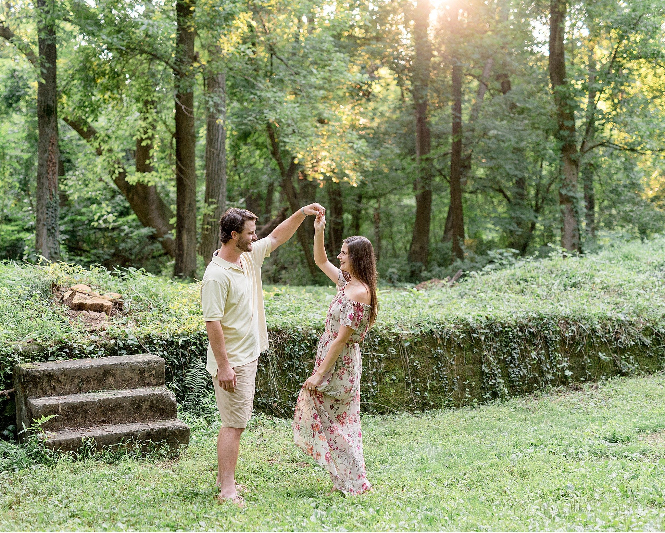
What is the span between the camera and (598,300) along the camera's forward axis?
907cm

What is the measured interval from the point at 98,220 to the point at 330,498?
55.8 feet

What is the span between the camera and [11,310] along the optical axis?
6.07 metres

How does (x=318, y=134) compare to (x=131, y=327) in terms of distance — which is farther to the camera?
(x=318, y=134)

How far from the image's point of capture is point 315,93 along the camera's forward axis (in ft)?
45.3

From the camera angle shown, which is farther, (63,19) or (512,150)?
(512,150)

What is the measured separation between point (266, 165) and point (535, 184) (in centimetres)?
1116

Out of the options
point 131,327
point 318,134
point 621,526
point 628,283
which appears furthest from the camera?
point 318,134

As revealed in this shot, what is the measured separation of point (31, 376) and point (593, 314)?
706cm

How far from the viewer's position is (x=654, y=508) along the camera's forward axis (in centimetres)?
364

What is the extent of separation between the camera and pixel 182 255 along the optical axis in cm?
1171

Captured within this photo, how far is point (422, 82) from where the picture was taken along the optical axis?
1995cm

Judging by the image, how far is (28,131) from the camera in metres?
17.6

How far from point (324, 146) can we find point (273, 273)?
9.78 m

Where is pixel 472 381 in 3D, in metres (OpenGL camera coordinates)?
(1.77, -1.45, -7.27)

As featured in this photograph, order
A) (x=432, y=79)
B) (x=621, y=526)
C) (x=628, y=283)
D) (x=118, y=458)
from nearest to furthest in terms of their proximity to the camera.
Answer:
(x=621, y=526)
(x=118, y=458)
(x=628, y=283)
(x=432, y=79)

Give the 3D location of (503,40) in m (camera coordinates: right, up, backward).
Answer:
(5.82, 7.70, -19.66)

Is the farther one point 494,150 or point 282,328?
point 494,150

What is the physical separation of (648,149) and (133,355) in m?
17.2

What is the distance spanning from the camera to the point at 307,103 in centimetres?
1398

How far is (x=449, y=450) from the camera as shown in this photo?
525 cm

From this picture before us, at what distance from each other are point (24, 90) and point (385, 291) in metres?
11.9

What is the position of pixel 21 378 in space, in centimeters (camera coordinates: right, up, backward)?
(-266, -96, -494)
